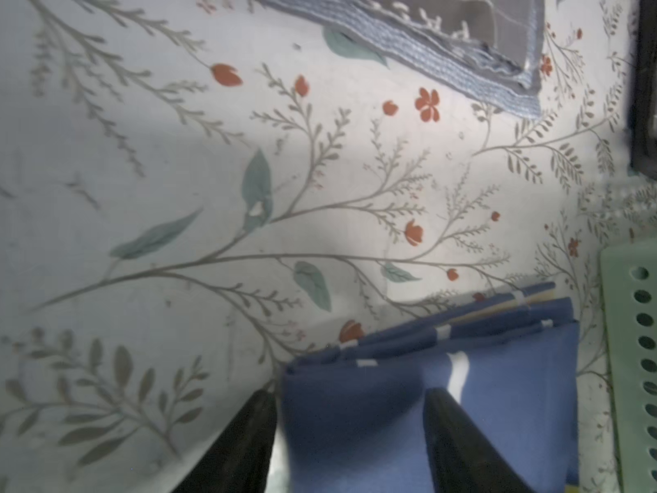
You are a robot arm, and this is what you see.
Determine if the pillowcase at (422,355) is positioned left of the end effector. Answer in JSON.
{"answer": false}
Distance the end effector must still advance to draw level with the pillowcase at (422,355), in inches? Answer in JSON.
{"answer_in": 0.9}
